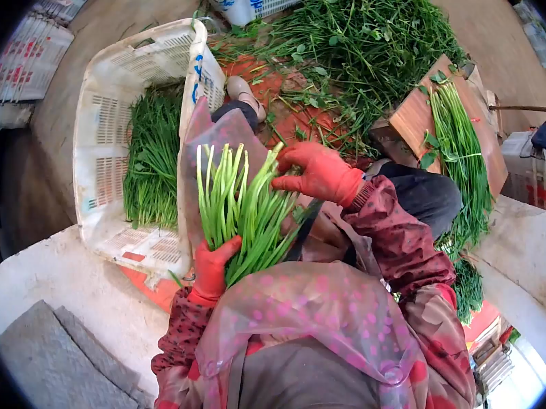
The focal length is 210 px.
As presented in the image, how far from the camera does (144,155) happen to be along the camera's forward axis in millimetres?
665

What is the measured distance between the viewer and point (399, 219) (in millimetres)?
255

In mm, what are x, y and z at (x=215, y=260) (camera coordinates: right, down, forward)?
(-90, 87, 312)

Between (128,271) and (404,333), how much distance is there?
1145 millimetres

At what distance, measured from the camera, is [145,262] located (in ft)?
1.675

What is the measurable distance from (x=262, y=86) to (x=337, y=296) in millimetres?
730

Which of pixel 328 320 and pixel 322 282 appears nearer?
pixel 328 320

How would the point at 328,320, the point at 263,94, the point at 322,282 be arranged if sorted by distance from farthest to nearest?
the point at 263,94
the point at 322,282
the point at 328,320

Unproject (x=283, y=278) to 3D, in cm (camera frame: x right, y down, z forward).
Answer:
(1.4, 10.6, 28.5)

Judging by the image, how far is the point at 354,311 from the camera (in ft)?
0.669

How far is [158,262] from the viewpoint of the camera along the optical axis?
522 mm

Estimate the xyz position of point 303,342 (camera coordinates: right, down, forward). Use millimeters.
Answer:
(31, 150, 190)

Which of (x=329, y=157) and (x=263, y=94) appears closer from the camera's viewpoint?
(x=329, y=157)

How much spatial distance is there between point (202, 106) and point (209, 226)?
0.891 feet

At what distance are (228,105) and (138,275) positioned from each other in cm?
92.2

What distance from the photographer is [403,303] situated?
10.09 inches

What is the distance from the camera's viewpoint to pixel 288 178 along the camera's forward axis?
317 mm

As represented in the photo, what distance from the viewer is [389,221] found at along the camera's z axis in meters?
0.258

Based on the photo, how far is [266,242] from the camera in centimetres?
32.7

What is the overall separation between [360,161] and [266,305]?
68.8cm

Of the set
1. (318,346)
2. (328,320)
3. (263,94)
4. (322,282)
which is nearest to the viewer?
(318,346)

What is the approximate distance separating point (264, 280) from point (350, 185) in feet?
0.588

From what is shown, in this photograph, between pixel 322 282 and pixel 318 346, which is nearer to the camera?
pixel 318 346
